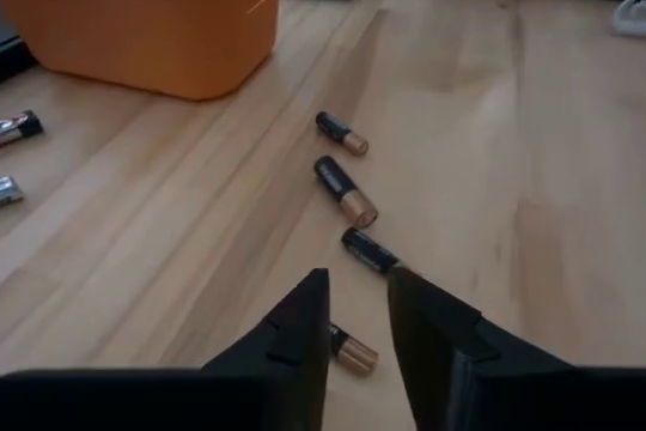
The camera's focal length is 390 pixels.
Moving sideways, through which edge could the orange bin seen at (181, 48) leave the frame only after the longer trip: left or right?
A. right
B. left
A. right
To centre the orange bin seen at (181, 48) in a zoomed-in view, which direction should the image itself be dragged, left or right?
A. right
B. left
A. right
